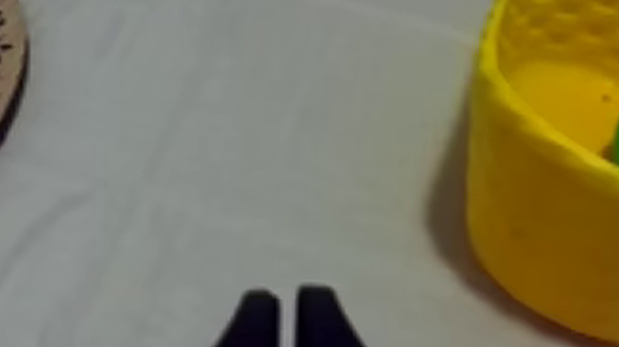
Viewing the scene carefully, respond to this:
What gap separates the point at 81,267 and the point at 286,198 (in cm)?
9.8

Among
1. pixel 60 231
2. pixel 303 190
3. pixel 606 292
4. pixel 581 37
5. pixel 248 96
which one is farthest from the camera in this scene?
pixel 581 37

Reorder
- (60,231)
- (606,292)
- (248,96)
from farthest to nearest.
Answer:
(248,96) → (60,231) → (606,292)

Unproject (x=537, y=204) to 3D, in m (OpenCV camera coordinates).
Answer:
(0.081, 0.011, 0.257)

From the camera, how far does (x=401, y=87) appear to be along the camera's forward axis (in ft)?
1.32

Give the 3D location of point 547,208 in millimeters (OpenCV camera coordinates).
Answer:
(84, 13, 254)

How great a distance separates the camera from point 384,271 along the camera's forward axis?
0.32 metres

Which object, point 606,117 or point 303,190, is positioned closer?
point 303,190

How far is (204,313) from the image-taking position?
0.29m

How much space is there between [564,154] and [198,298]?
0.15 meters

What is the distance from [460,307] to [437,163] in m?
0.08

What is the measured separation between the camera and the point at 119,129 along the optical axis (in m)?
0.35

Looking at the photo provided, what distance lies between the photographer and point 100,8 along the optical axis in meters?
0.41

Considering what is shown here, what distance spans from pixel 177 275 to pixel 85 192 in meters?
0.06

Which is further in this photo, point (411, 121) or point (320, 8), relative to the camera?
point (320, 8)

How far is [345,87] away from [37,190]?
170 millimetres

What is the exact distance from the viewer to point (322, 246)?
324mm

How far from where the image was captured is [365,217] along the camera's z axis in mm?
338

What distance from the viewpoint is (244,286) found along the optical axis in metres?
0.30

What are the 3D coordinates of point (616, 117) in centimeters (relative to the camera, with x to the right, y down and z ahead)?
(17.9, -3.1, 40.9)

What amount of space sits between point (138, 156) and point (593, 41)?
0.888 feet

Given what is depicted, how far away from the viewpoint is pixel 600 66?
0.43 m

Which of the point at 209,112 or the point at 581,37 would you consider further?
the point at 581,37
